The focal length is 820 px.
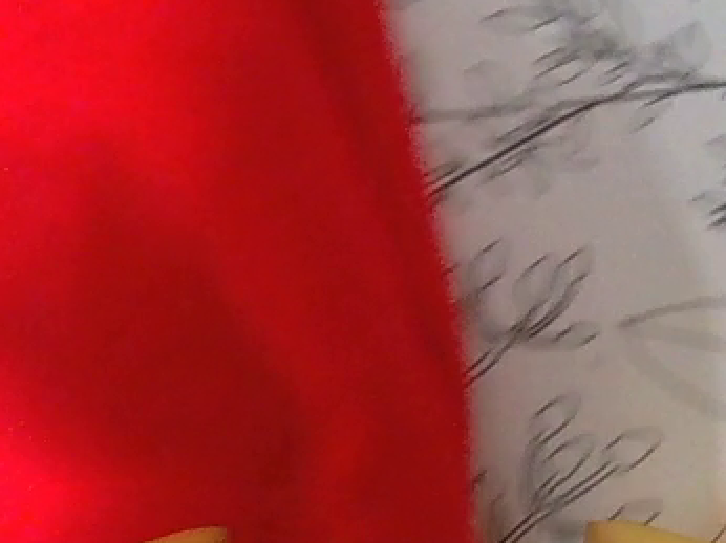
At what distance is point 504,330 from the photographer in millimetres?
94

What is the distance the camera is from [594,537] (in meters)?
0.087

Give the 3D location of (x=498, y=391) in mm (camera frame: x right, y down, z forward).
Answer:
(16, 14, 95)

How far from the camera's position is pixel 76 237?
0.096 m

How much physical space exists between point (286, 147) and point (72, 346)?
0.035 meters

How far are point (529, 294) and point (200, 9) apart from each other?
4.9 centimetres

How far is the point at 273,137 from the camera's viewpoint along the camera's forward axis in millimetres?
92

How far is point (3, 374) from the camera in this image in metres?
0.100

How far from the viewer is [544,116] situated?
3.50 inches

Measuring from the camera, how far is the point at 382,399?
0.314 ft

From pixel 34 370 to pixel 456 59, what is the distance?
6.1 cm

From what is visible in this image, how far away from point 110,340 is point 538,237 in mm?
51

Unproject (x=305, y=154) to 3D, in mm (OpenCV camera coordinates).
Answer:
(-6, -13, 92)

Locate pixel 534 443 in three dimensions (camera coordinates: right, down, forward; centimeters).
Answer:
(2.0, 2.0, 9.6)

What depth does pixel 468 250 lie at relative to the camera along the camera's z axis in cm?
9.3

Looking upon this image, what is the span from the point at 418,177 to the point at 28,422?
0.056 meters

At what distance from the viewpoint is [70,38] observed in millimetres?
92

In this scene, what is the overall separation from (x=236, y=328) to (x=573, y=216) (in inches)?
1.59
